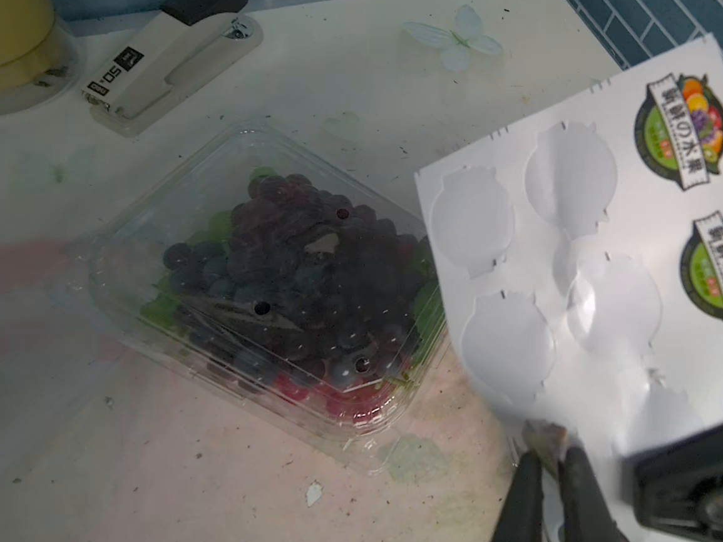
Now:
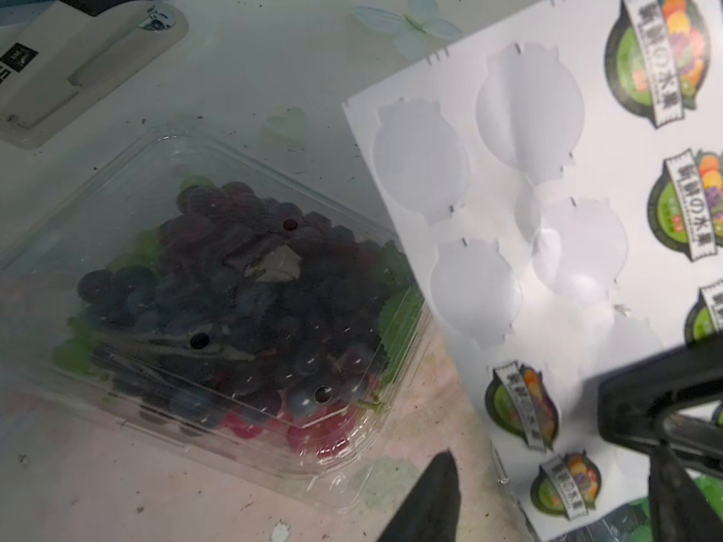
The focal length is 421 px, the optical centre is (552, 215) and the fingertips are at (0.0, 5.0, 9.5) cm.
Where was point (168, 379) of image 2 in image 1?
[235, 338]
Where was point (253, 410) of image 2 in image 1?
[302, 372]
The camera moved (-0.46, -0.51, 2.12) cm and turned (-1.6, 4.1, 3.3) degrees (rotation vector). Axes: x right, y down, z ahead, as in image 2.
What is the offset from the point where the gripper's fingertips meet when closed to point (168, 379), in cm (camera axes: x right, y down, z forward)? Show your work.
Match in image 1: (235, 338)
Lens distortion: small
Without the rotation = (235, 338) rotated by (1.6, -4.1, -3.3) degrees = (196, 352)
Shift in x = 196 - 168 = 28 px
Pixels from centre = 196 - 552 = -356 px
Depth = (focal length * move right - pixels from centre * move ahead) / shift = (421 * (-0.46) - (-356) * 2.12) / 28 = (-193.66 - (-754.72)) / 28 = 561.06 / 28 = 20.0 cm
Right of the camera ~ -18.3 cm
Down from the camera ~ 7.2 cm
Offset = (right, down, depth) - fingertips = (-18.3, 7.2, 20.0) - (0.0, 5.0, 9.5) = (-18.3, 2.2, 10.5) cm
Would the fingertips close on that exact spot? no
